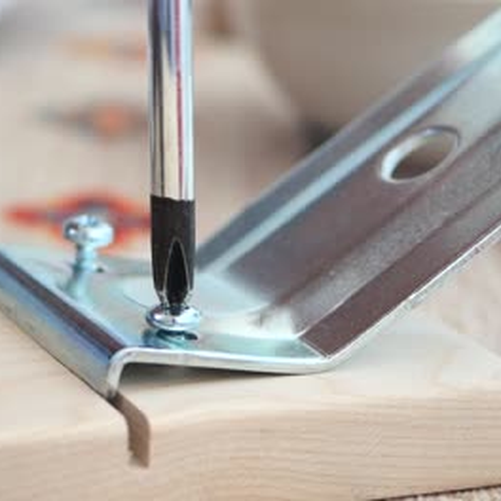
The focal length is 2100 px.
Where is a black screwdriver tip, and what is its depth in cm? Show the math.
Pixel: (173, 251)
Edge pixels: (169, 198), (175, 314)
Size in the image = sqrt((175 - 169)^2 + (314 - 198)^2) = 116 px
True size: about 1.5 cm
Distance = focal length * true size / size in the image = 2100 * 1.5 / 116 = 27.2 cm
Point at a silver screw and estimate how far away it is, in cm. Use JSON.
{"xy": [88, 238], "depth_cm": 29.7}
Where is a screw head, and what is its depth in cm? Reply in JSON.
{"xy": [173, 319], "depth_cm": 27.1}
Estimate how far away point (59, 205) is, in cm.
44.3
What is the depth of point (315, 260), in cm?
29.4
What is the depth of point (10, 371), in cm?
26.8
